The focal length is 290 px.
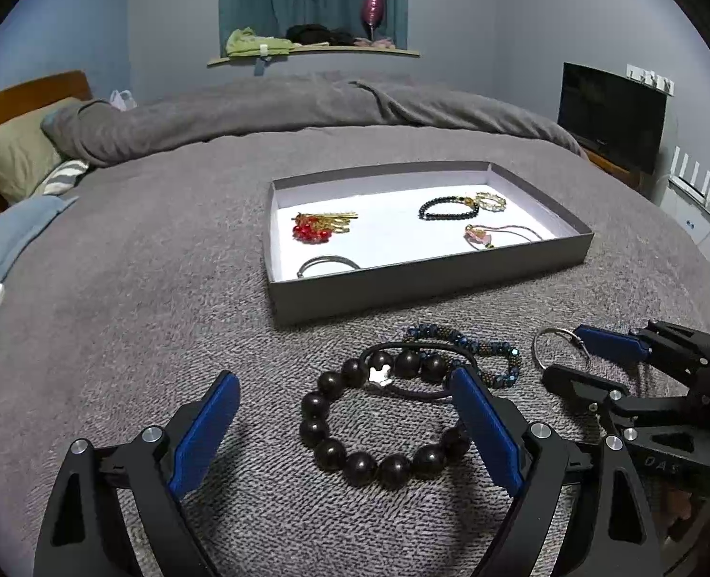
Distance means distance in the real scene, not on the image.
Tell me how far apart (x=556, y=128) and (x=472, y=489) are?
1.108 metres

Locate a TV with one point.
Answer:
(609, 111)

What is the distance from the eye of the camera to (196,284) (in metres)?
0.216

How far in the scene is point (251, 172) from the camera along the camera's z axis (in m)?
0.422

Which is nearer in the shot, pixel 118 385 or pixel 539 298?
pixel 118 385

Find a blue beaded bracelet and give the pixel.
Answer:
(499,350)

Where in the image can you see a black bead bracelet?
[447,208]

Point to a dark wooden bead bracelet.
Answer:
(347,460)

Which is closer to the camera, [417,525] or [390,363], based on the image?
[417,525]

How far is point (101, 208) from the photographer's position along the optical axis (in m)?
0.374

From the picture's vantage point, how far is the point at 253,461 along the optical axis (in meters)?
0.112

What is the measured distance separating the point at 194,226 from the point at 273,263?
0.521ft

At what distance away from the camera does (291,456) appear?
11.5 cm

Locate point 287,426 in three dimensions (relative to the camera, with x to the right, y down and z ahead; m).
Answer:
(-0.032, 0.067, 0.129)

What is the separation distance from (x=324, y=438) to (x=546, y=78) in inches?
87.38

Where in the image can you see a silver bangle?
(330,263)

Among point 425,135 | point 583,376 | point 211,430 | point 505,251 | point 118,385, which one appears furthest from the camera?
point 425,135

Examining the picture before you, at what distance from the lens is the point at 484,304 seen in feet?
0.632

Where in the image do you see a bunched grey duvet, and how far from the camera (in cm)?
[299,106], 65.1 cm

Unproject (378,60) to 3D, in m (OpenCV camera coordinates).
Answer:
(0.198, -1.771, 1.779)

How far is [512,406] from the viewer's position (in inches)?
3.19

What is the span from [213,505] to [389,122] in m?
0.809

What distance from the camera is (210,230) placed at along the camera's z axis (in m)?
0.283
